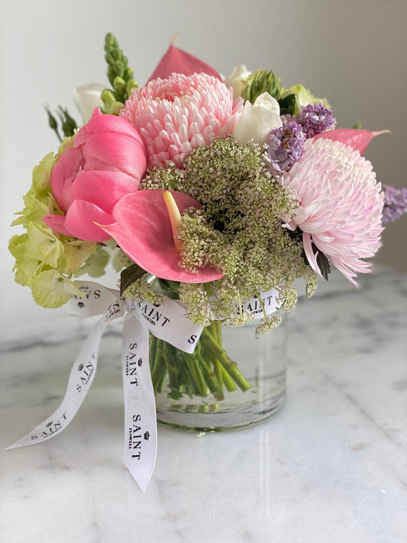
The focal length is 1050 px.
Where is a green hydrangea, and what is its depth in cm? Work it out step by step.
Location: (50, 246)
Opposite edges: (37, 165), (59, 305)
Apparent size = sqrt((59 - 37)^2 + (305 - 165)^2) = 142 px
Physical size ≈ 12.9 cm
Depth = focal length * physical size / apparent size = 1050 * 12.9 / 142 = 95.4 cm
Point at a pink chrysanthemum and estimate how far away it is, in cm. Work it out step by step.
Location: (336, 205)
Opposite edges: (321, 139), (354, 282)
Apparent size = sqrt((354 - 321)^2 + (282 - 139)^2) = 147 px
Physical size ≈ 12.5 cm
Depth = focal length * physical size / apparent size = 1050 * 12.5 / 147 = 89.3 cm
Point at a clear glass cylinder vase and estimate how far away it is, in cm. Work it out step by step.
Location: (221, 379)
Opposite edges: (156, 395), (286, 360)
Apparent size = sqrt((286 - 156)^2 + (395 - 360)^2) = 135 px
Physical size ≈ 13.0 cm
Depth = focal length * physical size / apparent size = 1050 * 13.0 / 135 = 101.1 cm
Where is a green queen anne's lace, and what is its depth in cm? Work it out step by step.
Location: (234, 231)
Opposite edges: (214, 141), (260, 331)
Apparent size = sqrt((260 - 214)^2 + (331 - 141)^2) = 195 px
Physical size ≈ 16.7 cm
Depth = focal length * physical size / apparent size = 1050 * 16.7 / 195 = 89.9 cm
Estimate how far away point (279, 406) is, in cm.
107.1
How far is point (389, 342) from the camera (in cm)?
125.7
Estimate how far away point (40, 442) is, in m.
1.013
